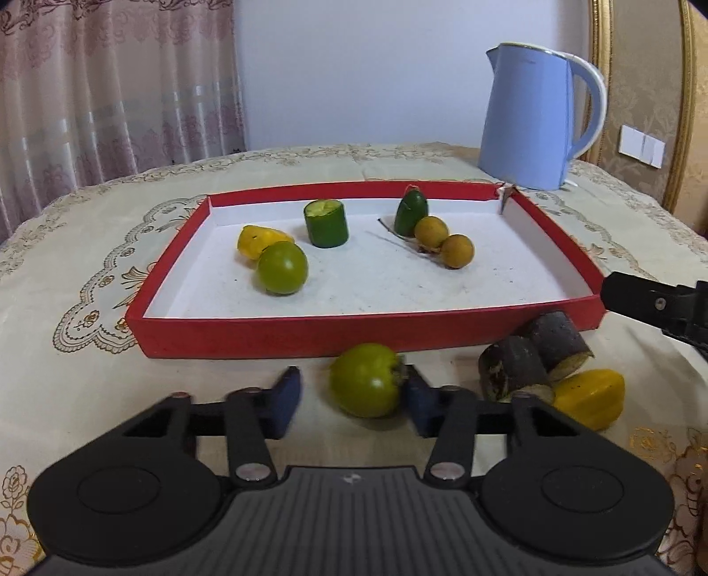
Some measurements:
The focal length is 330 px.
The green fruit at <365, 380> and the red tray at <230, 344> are eight centimetres apart.
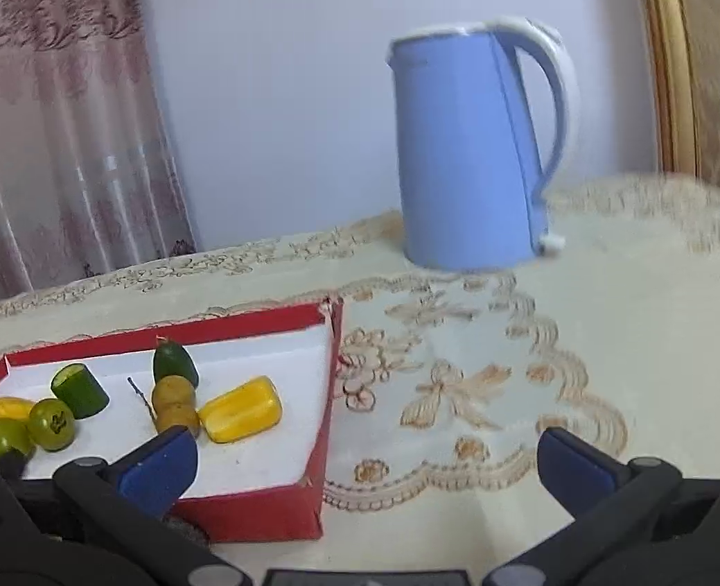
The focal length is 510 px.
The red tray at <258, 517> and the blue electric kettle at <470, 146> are thirty-six centimetres apart.
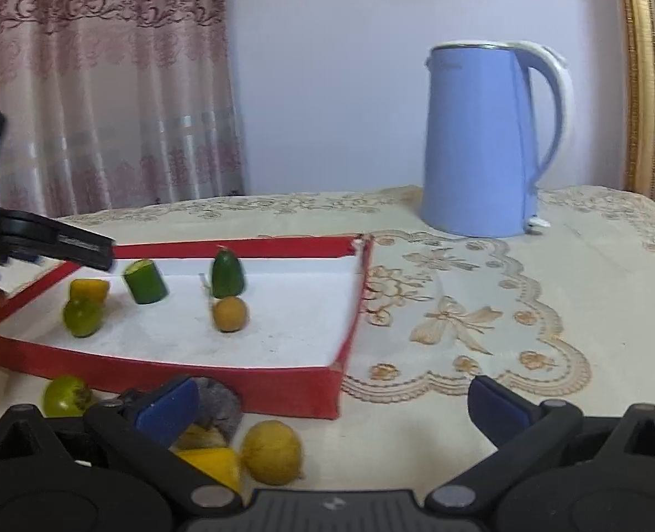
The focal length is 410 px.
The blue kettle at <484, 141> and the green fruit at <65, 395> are forty-five centimetres apart.
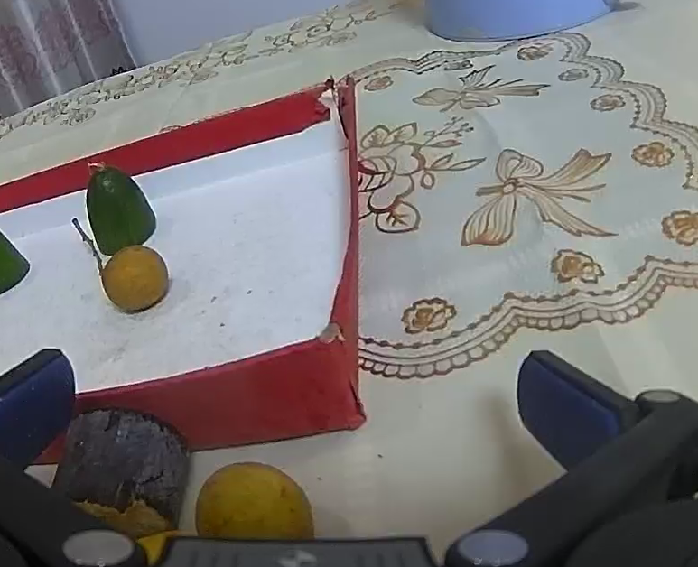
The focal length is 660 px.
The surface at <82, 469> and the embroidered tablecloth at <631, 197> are twenty-one centimetres apart.
